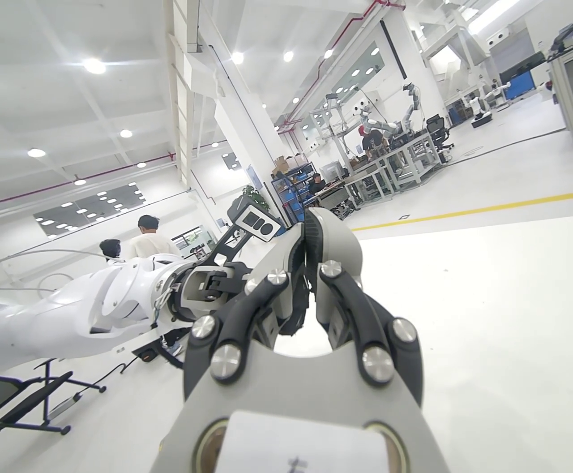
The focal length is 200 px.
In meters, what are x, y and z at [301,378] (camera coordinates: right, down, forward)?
(-0.001, 0.050, 0.063)

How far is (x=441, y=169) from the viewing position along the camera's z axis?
3.877 metres

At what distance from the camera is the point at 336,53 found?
18.817 ft

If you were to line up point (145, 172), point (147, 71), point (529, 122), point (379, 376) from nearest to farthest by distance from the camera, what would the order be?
point (379, 376) < point (529, 122) < point (147, 71) < point (145, 172)

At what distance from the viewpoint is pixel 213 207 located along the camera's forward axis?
7.072 m

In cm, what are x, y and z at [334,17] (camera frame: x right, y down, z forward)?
(72.5, -477.4, 469.0)

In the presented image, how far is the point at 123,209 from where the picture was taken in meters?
6.063

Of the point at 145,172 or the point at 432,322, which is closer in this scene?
the point at 432,322

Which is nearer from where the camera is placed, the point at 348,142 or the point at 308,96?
the point at 348,142

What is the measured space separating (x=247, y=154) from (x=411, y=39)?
16.650ft

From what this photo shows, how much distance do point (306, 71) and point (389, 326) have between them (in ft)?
24.096

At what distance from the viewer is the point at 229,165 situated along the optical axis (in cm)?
699.9

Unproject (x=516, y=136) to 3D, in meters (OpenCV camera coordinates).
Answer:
(3.483, -1.378, 3.262)

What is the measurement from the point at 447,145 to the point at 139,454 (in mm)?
6061

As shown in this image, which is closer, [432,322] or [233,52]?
[432,322]

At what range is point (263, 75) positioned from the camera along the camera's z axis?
17.541ft

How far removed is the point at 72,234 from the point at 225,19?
661.1cm

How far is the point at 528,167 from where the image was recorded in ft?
7.284

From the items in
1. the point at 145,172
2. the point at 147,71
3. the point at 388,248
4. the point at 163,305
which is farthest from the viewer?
the point at 145,172

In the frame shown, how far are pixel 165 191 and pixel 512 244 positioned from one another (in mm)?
8182

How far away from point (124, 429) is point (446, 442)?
2617 mm

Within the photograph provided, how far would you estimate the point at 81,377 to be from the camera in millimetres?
2978

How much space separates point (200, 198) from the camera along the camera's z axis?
278.85 inches
